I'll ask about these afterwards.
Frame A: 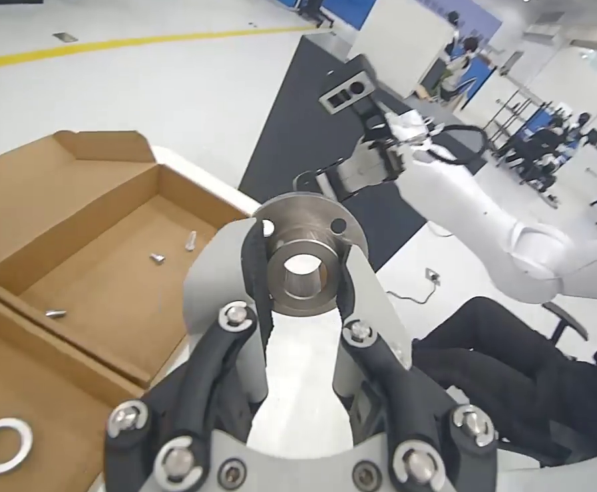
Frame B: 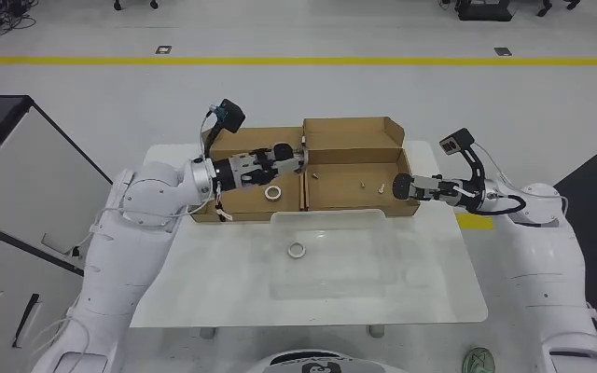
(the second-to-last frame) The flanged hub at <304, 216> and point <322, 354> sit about 1.4 ft from each other.
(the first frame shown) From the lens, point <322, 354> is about 1.7 ft away.
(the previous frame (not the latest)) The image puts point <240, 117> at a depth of 8.4 ft.
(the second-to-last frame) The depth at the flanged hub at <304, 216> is 0.4 ft.
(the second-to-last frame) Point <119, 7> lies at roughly 9.3 ft from the camera.
